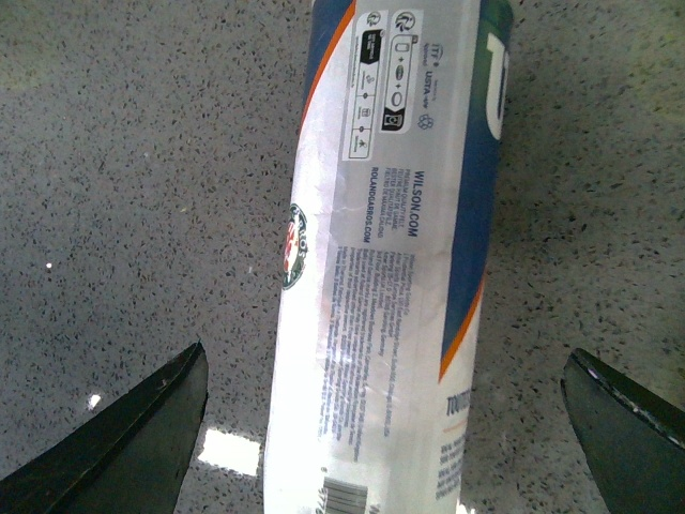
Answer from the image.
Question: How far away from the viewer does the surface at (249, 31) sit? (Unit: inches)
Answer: 8.8 inches

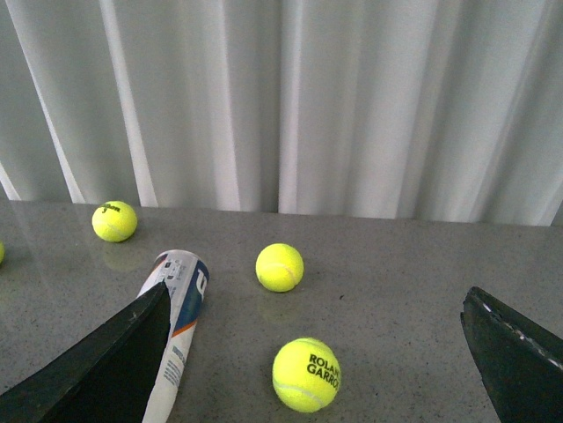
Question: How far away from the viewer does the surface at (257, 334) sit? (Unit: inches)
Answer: 17.2 inches

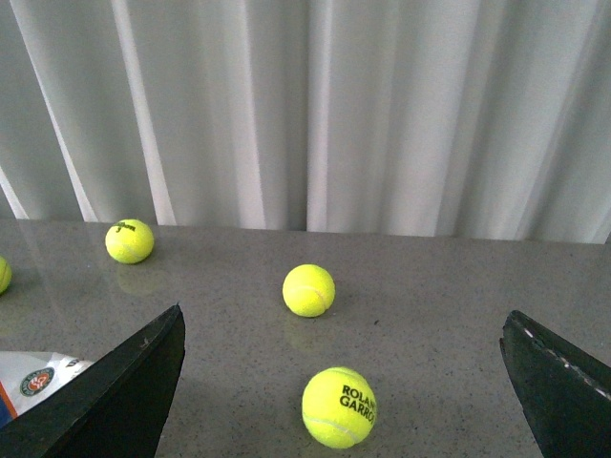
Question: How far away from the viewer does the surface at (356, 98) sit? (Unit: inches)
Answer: 22.7 inches

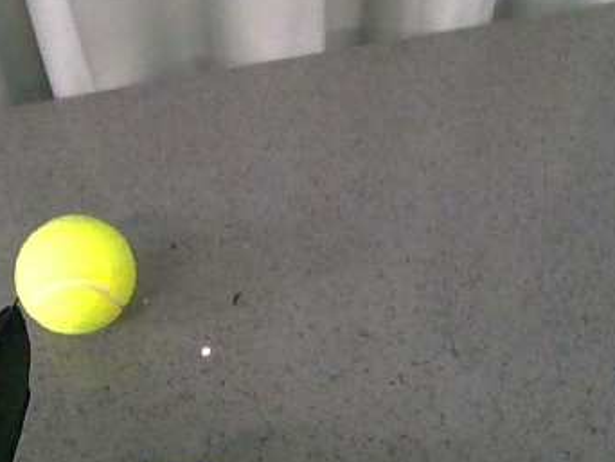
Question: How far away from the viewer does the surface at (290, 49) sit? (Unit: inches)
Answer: 23.8 inches

